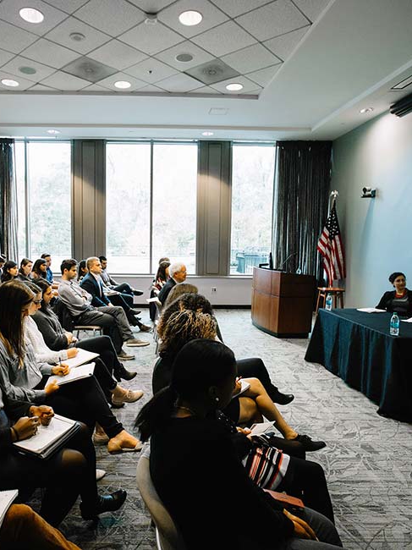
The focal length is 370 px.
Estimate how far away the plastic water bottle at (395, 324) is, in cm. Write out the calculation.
Opposite edges: (396, 313), (393, 335)
Actual span ≈ 21.5 cm
Span in pixels = √((396 − 393)² + (335 − 313)²) = 22 px
Depth = focal length × actual span ÷ span in pixels = 370 × 21.5 ÷ 22 = 361.6 cm
